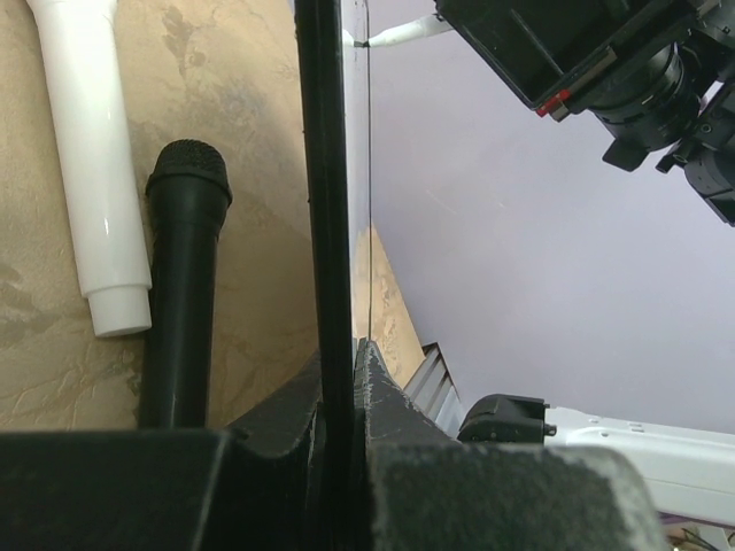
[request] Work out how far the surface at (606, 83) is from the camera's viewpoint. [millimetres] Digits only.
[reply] 245
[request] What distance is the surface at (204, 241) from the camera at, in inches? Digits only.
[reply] 10.2
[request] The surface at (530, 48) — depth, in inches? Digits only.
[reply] 9.4
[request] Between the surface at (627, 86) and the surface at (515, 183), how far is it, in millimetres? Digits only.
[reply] 346
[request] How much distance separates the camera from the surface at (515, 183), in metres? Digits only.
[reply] 0.607
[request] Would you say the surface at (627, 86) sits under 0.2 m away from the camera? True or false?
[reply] False.
